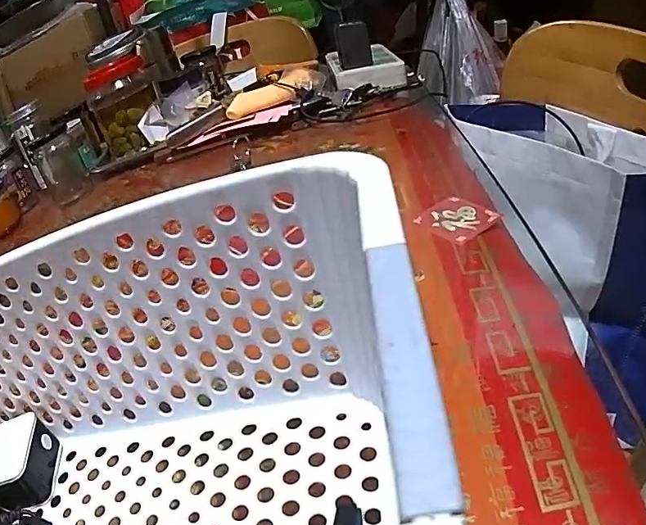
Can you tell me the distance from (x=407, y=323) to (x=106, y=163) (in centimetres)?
68.6

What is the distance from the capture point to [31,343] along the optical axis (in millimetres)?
233

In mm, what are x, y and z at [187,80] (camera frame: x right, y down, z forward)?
(-202, -278, 702)

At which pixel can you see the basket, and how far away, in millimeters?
(228,351), 230 millimeters

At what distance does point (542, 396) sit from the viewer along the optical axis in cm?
22.4

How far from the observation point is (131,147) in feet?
2.206

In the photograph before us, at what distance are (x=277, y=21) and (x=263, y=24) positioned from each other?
33mm

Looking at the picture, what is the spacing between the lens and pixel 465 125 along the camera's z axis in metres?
0.511

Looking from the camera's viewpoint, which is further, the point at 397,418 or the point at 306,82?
the point at 306,82

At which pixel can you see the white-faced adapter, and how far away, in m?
[15, 454], 0.227 m

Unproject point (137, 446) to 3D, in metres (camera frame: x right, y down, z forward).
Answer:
(-0.103, 0.094, 0.247)

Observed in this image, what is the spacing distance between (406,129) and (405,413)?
19.46 inches

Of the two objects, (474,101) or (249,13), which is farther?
(249,13)

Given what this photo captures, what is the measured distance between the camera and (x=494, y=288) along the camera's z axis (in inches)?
11.67

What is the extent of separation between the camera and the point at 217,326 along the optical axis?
0.223 meters

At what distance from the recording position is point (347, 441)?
219 millimetres

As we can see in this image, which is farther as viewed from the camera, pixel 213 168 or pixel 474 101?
pixel 474 101

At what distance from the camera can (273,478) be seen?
208 millimetres

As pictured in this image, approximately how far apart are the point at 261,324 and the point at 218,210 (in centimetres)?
5.7
